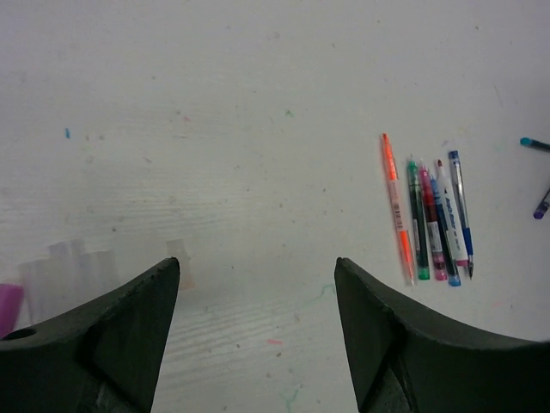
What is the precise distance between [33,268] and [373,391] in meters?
0.188

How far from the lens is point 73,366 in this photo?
68 mm

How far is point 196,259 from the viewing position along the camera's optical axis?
0.227 meters

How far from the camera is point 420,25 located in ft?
1.215

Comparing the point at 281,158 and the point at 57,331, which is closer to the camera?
the point at 57,331

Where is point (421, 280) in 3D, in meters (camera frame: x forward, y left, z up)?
(0.323, -0.137, -0.069)

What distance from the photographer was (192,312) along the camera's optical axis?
222mm

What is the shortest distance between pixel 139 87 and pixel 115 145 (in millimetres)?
44

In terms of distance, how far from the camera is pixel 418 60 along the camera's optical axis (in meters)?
0.361

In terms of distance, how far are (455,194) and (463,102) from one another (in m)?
0.114

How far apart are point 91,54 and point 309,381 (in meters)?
0.275

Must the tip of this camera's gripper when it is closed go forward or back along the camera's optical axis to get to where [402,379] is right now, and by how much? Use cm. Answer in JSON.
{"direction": "back", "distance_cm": 7.1}

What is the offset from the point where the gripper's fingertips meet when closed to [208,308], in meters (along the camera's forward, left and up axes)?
(0.078, 0.041, -0.043)

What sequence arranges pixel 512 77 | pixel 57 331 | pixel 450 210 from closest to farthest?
pixel 57 331 → pixel 450 210 → pixel 512 77

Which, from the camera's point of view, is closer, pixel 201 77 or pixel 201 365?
pixel 201 365

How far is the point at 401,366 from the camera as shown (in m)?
0.077

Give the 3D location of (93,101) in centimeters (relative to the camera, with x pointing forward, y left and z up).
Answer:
(20.9, 11.8, 6.8)

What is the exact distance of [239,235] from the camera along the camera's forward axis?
9.57 inches

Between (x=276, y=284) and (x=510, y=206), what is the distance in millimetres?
333

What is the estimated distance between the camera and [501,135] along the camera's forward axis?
41.9 centimetres

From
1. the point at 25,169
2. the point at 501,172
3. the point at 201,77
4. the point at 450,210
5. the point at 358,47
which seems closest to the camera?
the point at 25,169

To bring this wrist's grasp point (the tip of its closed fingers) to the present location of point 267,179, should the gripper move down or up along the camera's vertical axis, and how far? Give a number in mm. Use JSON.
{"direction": "up", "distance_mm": 47}

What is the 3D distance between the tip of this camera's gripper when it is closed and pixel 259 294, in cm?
10.4

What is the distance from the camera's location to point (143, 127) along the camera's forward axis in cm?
22.1

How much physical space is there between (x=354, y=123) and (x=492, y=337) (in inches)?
10.31

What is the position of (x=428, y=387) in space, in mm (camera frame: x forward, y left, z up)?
(64, -29, -35)

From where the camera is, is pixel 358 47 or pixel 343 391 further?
pixel 358 47
